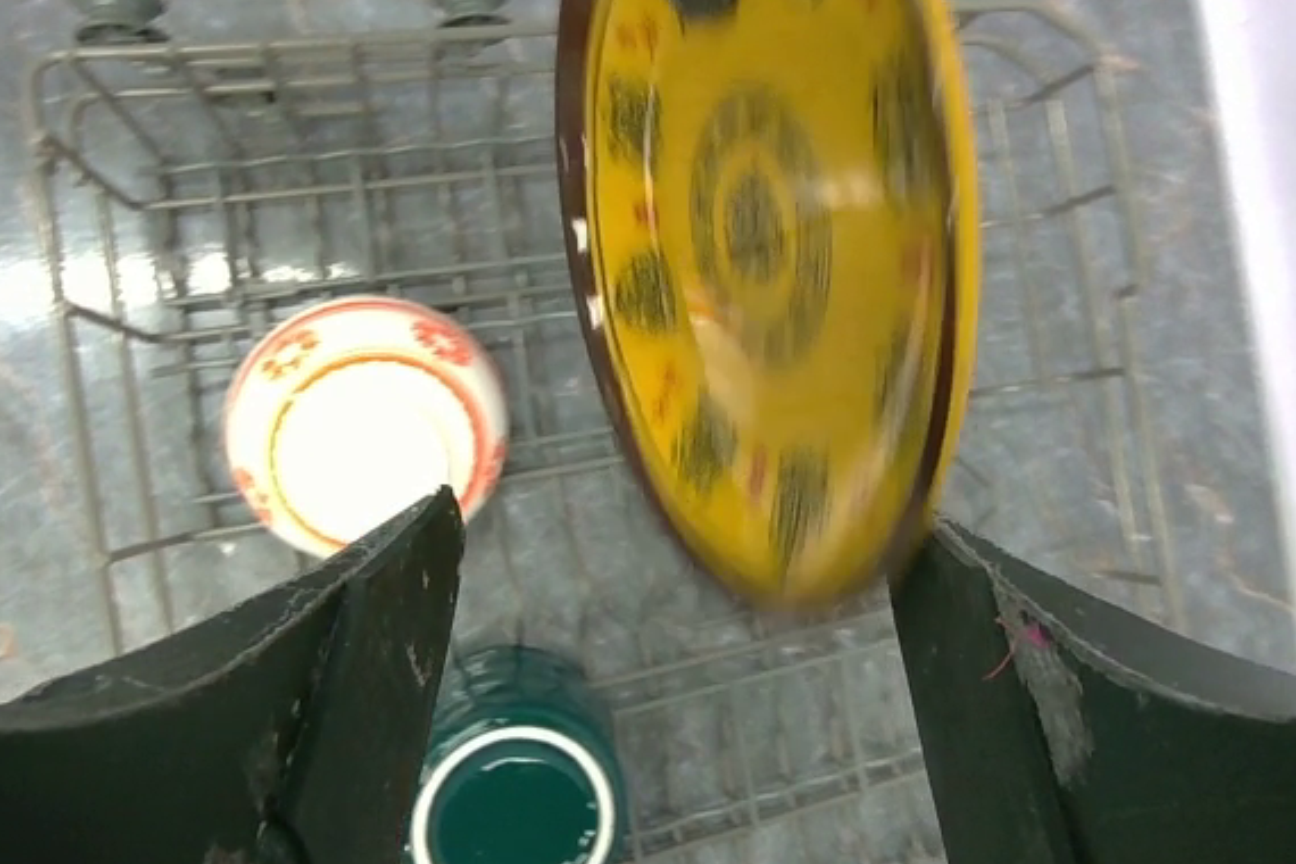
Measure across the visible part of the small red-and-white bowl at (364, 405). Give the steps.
True size ~ 10.7 cm
Edge pixels: (226, 455), (501, 383)
Apparent size = sqrt((501 - 226)**2 + (455 - 383)**2) = 284 px
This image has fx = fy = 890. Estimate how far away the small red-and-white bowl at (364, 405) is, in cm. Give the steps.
Depth = focal length * true size / apparent size = 890 * 10.7 / 284 = 33.5 cm
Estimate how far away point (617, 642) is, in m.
0.420
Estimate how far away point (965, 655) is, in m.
0.108
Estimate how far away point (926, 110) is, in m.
0.110
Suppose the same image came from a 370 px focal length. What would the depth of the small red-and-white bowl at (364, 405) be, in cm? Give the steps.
Depth = focal length * true size / apparent size = 370 * 10.7 / 284 = 13.9 cm
